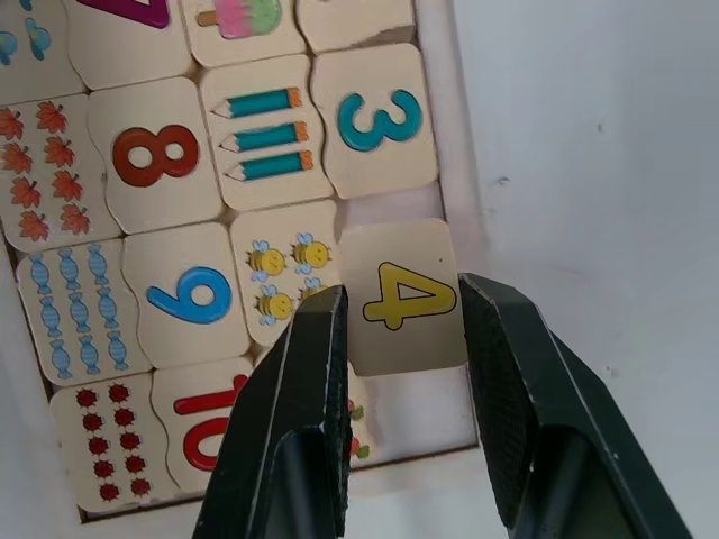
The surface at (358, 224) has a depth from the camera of 11.4 cm.
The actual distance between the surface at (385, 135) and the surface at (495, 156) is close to 3.0 cm.
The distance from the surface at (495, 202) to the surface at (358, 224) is 3.7 cm.
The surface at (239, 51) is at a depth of 10.6 cm.
